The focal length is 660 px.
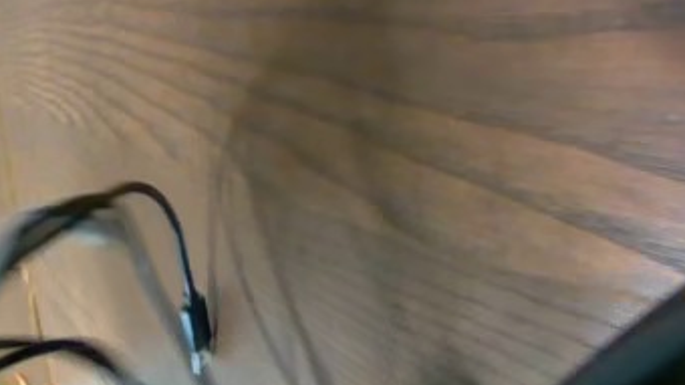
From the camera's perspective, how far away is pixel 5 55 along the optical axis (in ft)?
2.355

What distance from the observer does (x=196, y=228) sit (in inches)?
12.04

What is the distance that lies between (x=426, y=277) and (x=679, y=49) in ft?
0.266

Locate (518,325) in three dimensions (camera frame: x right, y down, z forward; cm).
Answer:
(3.8, 3.0, 15.0)

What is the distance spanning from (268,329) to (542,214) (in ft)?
0.482

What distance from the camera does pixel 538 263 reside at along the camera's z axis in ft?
0.466

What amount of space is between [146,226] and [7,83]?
0.492 meters

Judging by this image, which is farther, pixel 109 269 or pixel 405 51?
pixel 109 269

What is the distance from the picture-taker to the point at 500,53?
0.141 metres

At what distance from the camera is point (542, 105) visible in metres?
0.135

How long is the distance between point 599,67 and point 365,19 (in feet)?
0.224

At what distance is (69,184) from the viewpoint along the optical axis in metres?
0.545

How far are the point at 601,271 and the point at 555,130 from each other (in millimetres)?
28

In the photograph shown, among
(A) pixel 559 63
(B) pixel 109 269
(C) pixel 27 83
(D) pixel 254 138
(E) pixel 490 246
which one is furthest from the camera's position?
(C) pixel 27 83

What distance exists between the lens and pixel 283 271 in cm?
23.9

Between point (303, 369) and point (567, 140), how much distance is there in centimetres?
14.3

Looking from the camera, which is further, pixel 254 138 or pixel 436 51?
pixel 254 138

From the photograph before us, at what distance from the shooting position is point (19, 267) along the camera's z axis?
3.046ft

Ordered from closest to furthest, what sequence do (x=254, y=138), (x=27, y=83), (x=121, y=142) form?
(x=254, y=138)
(x=121, y=142)
(x=27, y=83)

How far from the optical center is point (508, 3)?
0.452 ft

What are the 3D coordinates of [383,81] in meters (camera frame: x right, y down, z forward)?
(0.010, -0.028, 0.174)

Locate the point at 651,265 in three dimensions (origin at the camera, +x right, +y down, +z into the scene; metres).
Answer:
(0.053, 0.013, 0.122)

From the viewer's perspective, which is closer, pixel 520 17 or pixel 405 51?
pixel 520 17
